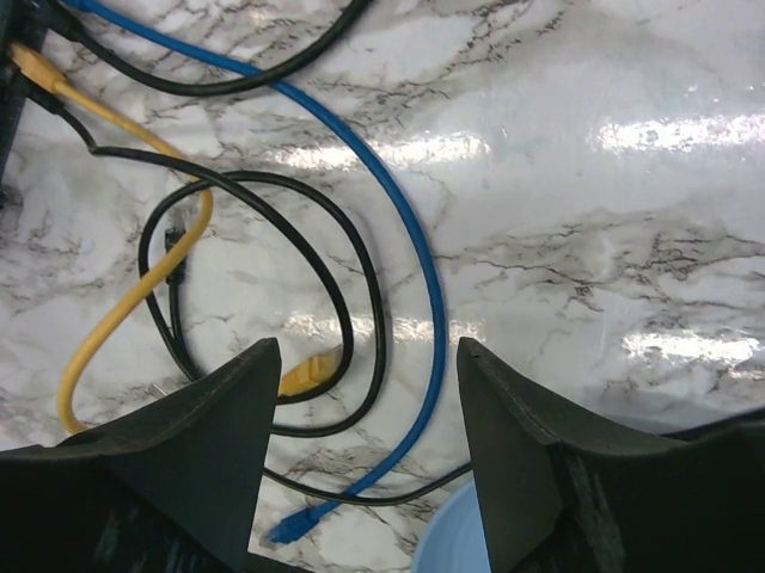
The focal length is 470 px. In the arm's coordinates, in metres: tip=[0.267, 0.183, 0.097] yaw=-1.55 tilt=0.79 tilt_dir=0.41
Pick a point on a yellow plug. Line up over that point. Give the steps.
Yellow plug: pixel (314, 370)
Spot straight below the gripper: (433, 306)
Error right in the picture ≈ -0.063 m
Error up in the picture ≈ -0.038 m
Picture right, in the arm's axes = (cos(yaw), sin(yaw)) = (cos(-1.55), sin(-1.55)) = (0.021, -1.000)
Picture up, in the arm's axes = (-sin(yaw), cos(yaw)) = (1.000, 0.021)
Move = error right × picture right + error up × picture up = -0.063 × (0.021, -1.000) + (-0.038) × (1.000, 0.021) = (-0.039, 0.062) m
Goal = tip + move = (0.267, 0.183) + (-0.039, 0.062) = (0.228, 0.245) m
Distance to move = √((-0.039)² + 0.062²) = 0.073 m
Lined up before moving (within 0.02 m)? 0.073 ≥ 0.02, so no
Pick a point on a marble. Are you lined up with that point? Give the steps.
Marble: pixel (571, 143)
Spot straight below the gripper: (433, 306)
Error right in the picture ≈ 0.058 m
Error up in the picture ≈ 0.071 m
Picture right, in the arm's axes = (cos(yaw), sin(yaw)) = (cos(-1.55), sin(-1.55)) = (0.021, -1.000)
Picture up, in the arm's axes = (-sin(yaw), cos(yaw)) = (1.000, 0.021)
Move = error right × picture right + error up × picture up = 0.058 × (0.021, -1.000) + 0.071 × (1.000, 0.021) = (0.072, -0.057) m
Goal = tip + move = (0.267, 0.183) + (0.072, -0.057) = (0.339, 0.126) m
Distance to move = √(0.072² + (-0.057)²) = 0.092 m
Lined up (within 0.02 m)? 0.092 ≥ 0.02, so no
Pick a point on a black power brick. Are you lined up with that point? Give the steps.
Black power brick: pixel (28, 26)
Spot straight below the gripper: (433, 306)
Error right in the picture ≈ -0.232 m
Error up in the picture ≈ 0.152 m
Picture right, in the arm's axes = (cos(yaw), sin(yaw)) = (cos(-1.55), sin(-1.55)) = (0.021, -1.000)
Picture up, in the arm's axes = (-sin(yaw), cos(yaw)) = (1.000, 0.021)
Move = error right × picture right + error up × picture up = -0.232 × (0.021, -1.000) + 0.152 × (1.000, 0.021) = (0.147, 0.235) m
Goal = tip + move = (0.267, 0.183) + (0.147, 0.235) = (0.414, 0.418) m
Distance to move = √(0.147² + 0.235²) = 0.277 m
Lined up (within 0.02 m)? 0.277 ≥ 0.02, so no
